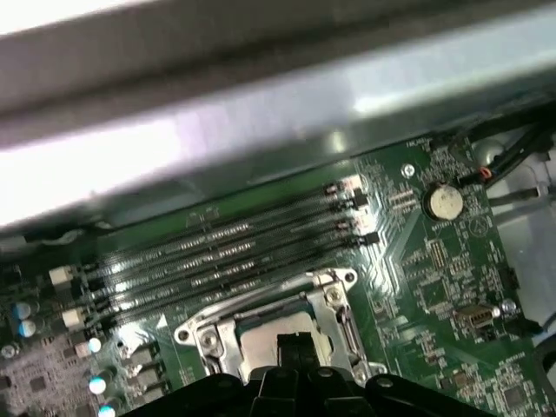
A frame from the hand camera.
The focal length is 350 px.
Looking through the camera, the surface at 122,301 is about 17.6 centimeters away.
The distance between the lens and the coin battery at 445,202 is 19.4 centimeters.
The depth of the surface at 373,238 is 18.6 centimeters.
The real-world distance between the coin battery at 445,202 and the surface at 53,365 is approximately 22.5 centimeters.
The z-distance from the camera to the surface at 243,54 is 3.8 centimeters.
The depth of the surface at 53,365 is 17.2 centimeters.
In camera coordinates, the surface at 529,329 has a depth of 18.9 centimeters.
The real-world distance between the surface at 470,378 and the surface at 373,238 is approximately 10.2 centimeters.
